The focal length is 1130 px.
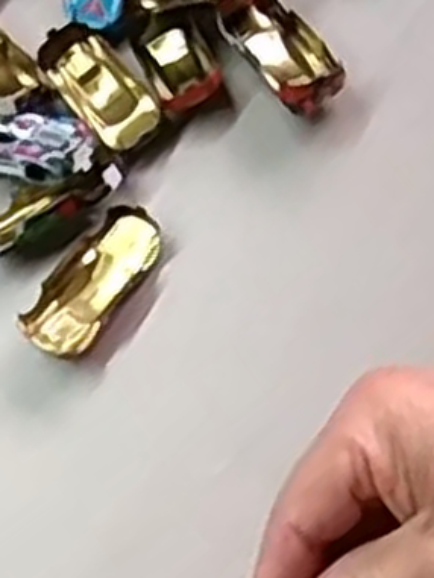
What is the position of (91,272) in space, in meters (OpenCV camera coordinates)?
(-0.049, -0.007, 0.452)

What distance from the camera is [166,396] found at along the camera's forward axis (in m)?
0.446

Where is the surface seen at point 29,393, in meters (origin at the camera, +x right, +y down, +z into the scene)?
(-0.071, 0.039, 0.448)

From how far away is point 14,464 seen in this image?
444 millimetres

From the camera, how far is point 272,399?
443mm

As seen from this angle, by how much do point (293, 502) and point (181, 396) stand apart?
0.442 ft

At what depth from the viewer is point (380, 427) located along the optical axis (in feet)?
0.987

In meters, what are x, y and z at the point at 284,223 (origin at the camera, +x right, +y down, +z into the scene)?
(0.027, -0.026, 0.447)

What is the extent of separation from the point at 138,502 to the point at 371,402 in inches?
6.39

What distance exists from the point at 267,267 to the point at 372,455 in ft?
0.507

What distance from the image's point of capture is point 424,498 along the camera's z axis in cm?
29.7

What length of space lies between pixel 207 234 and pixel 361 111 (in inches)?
3.16

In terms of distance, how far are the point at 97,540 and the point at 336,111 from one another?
0.617ft

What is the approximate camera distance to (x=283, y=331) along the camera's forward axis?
0.444m

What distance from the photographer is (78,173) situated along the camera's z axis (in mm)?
455

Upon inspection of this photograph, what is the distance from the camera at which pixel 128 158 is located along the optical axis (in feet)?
1.526

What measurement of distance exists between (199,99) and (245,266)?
0.240ft

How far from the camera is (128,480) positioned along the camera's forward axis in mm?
444
